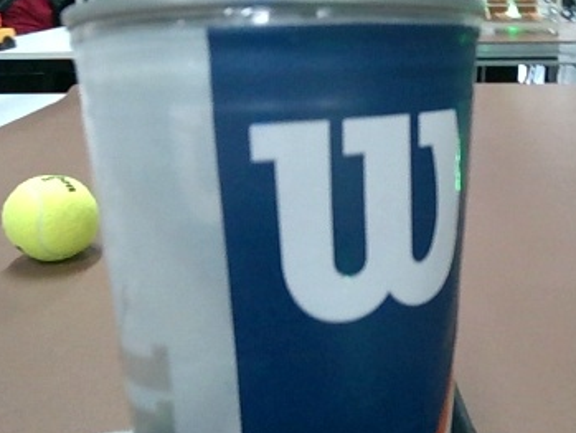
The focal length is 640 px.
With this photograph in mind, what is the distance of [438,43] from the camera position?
3.02 inches

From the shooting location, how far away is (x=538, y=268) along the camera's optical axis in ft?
1.491

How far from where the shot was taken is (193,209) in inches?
3.04

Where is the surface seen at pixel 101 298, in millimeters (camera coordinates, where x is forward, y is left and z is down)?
(466, 128, 56)

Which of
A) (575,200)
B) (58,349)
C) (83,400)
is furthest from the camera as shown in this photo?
(575,200)

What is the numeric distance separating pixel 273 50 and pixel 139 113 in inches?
0.71

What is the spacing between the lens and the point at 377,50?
0.238 ft

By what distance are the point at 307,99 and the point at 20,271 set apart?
0.489m

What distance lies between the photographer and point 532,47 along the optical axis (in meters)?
1.677

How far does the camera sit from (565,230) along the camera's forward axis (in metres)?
0.511

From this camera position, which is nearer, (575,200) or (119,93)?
(119,93)

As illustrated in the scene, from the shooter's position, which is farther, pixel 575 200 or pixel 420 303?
pixel 575 200

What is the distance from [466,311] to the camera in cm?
41.2

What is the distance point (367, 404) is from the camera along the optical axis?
8.4cm

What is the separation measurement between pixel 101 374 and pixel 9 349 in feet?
0.236

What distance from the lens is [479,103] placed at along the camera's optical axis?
944mm

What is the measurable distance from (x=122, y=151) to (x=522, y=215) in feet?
1.700

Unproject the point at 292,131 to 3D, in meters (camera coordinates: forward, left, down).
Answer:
(0.072, -0.001, -0.010)

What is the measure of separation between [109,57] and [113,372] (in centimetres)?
33.3

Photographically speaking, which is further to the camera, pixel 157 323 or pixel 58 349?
pixel 58 349

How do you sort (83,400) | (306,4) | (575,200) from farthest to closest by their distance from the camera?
(575,200) → (83,400) → (306,4)

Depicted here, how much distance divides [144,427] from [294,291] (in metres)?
0.033

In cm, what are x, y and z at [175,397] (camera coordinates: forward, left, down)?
(8.7, 1.4, 2.3)
